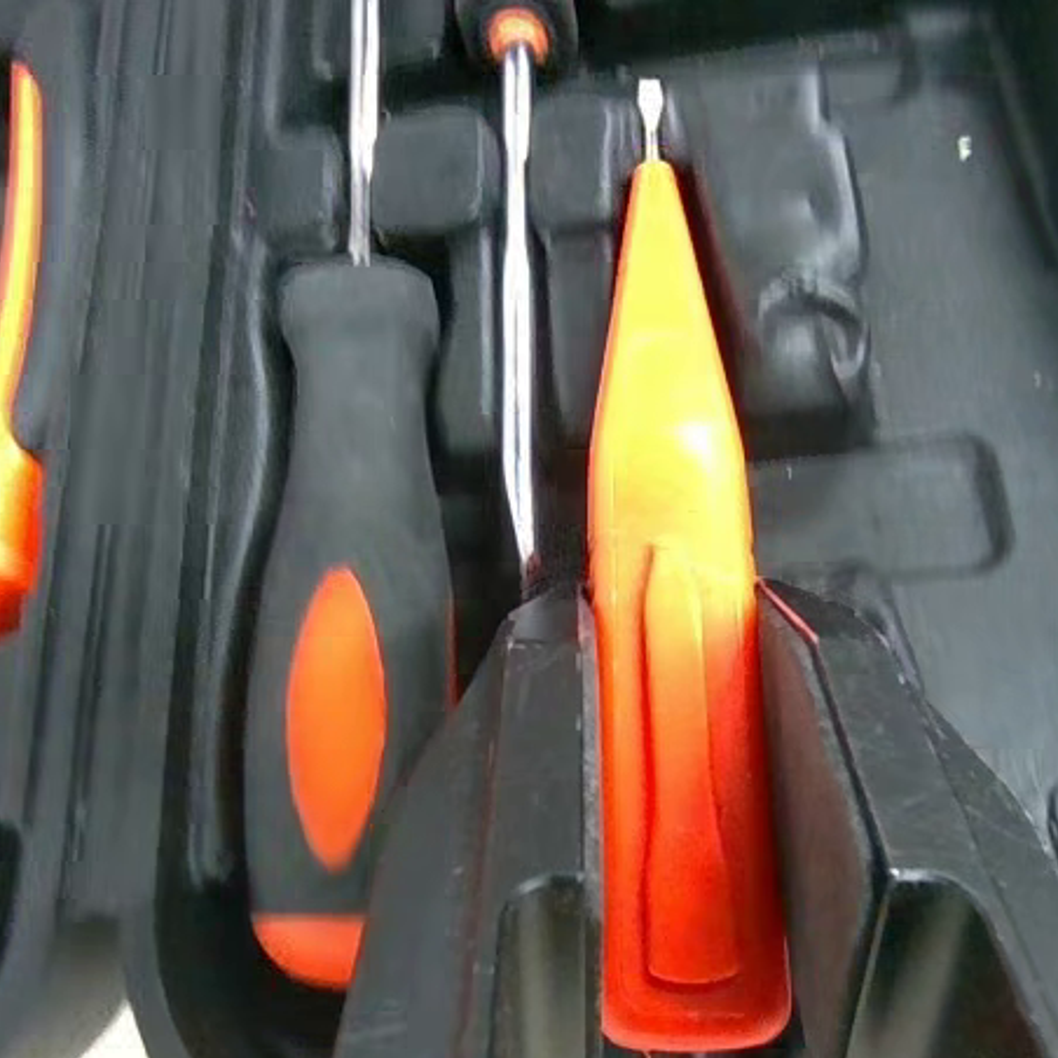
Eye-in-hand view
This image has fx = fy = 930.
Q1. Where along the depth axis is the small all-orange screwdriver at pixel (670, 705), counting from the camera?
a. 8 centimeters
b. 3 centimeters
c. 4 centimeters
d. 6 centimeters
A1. a. 8 centimeters

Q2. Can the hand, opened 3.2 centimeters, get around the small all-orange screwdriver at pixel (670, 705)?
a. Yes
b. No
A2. a. Yes

